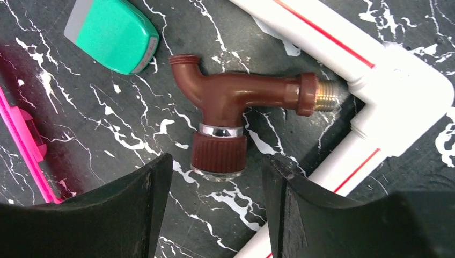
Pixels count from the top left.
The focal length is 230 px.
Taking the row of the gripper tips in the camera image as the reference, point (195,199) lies below it.
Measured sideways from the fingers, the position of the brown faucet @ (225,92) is 0.6 cm to the right.
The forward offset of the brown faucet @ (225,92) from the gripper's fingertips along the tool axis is 3.0 cm.
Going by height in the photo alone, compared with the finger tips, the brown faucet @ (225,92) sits higher.
